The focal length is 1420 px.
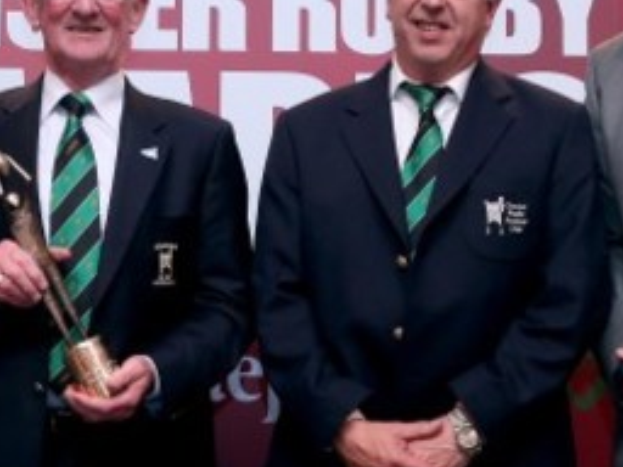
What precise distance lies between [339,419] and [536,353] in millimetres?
349

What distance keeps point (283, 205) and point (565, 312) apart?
21.1 inches

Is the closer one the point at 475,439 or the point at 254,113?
the point at 475,439

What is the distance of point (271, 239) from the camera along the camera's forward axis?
2544 millimetres

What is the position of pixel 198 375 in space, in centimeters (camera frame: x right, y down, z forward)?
(-20, 25, 245)

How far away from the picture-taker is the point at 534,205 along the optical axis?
2.50m

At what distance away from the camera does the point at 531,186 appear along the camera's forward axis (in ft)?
8.21

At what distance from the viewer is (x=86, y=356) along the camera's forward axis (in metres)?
2.32

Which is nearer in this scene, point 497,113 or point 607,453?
point 497,113

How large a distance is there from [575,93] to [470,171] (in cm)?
100

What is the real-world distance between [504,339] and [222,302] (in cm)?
51

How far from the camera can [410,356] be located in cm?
245

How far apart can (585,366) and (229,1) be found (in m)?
1.20

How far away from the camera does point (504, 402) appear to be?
2364 millimetres

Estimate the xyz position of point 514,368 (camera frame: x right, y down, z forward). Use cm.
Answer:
(34, 23, 239)

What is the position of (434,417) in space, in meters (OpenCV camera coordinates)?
(0.21, 0.32, 2.47)

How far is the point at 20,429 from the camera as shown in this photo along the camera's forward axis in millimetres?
2433

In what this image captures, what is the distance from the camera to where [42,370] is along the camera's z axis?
2462 millimetres

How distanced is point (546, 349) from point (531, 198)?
28 cm

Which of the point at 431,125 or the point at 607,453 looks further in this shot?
the point at 607,453

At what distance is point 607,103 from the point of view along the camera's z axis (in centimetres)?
264
